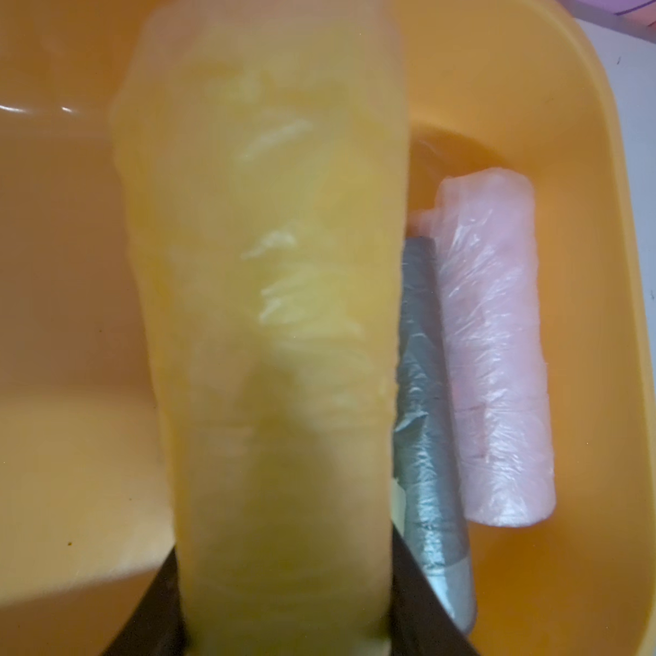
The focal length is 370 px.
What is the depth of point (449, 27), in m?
0.14
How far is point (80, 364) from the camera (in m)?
0.14
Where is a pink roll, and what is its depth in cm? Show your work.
Location: (476, 224)
Endpoints: (469, 175), (496, 525)
Size in the image = sqrt((496 - 469)^2 + (525 - 175)^2) = 351 px
True size: about 13.9 cm
Distance from the camera = focal length * true size / size in the image = 370 * 13.9 / 351 = 14.7 cm
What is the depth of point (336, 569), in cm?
5.3
